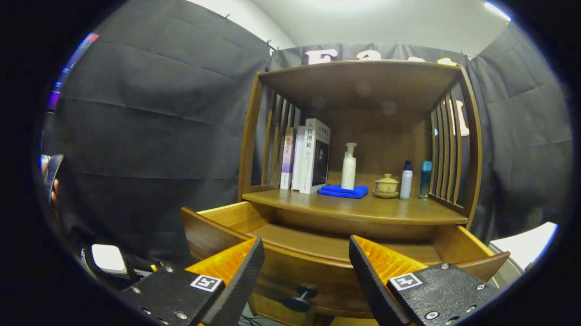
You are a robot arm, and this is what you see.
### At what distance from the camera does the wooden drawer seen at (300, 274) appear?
Roughly 18.4 centimetres.

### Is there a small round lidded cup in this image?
Yes.

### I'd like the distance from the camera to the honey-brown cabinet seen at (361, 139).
About 65.7 centimetres.

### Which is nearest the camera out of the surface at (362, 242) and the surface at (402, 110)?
The surface at (362, 242) is nearer the lens.

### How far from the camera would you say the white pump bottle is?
57.7 centimetres or so.

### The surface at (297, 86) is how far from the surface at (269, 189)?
They're about 38.1 centimetres apart.

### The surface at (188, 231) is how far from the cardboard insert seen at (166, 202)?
I can't find the cardboard insert in this picture.

